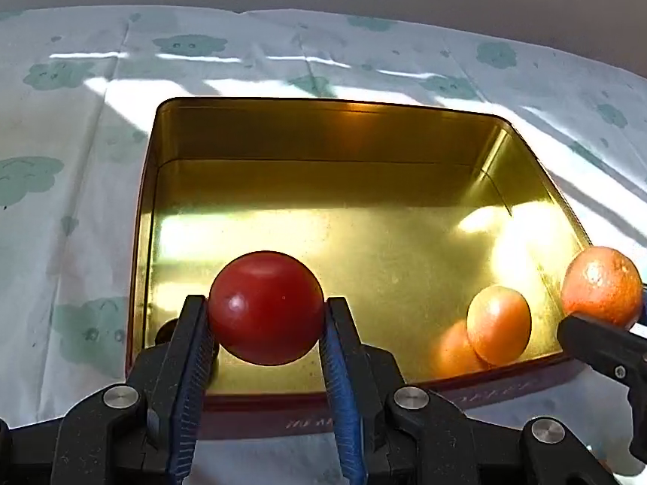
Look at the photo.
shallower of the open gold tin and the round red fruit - The round red fruit.
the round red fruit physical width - 3 cm.
